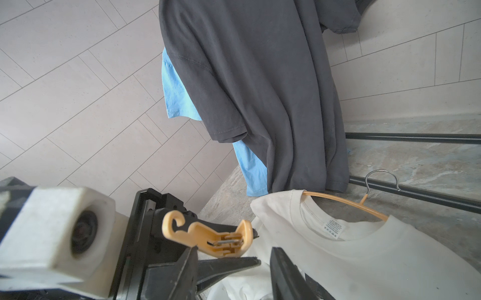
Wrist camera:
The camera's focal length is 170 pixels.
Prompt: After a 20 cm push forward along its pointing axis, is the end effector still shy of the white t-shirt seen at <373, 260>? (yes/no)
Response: no

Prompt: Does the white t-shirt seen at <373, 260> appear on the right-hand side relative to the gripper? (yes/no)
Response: yes

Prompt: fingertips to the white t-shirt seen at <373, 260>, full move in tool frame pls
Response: right 20.2 cm; down 14.3 cm; forward 9.6 cm

